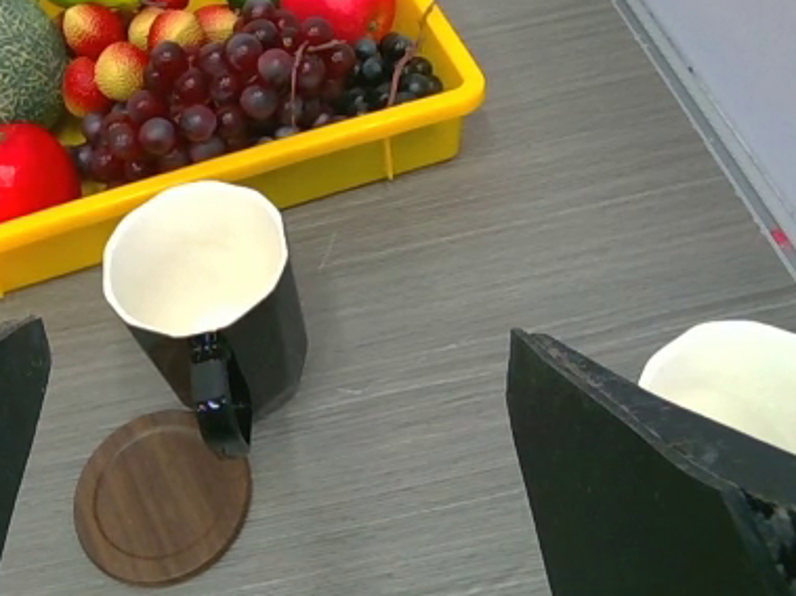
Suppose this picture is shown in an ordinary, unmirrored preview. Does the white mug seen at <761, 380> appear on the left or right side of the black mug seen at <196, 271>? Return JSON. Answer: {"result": "right"}
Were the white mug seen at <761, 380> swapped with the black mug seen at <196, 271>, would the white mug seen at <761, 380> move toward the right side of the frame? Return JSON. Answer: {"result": "no"}
